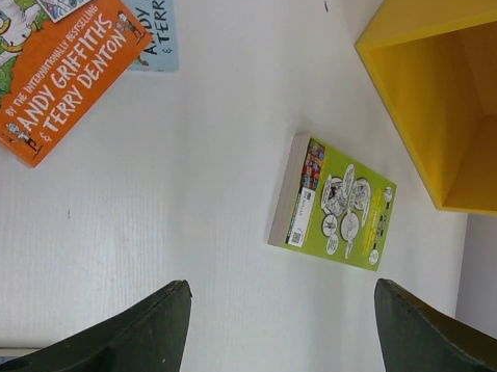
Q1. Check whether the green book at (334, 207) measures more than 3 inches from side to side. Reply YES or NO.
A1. YES

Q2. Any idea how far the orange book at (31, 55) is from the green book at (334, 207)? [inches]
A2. approximately 13.4 inches

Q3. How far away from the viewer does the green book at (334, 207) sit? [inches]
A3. approximately 19.6 inches

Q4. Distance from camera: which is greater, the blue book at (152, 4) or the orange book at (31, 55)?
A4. the blue book

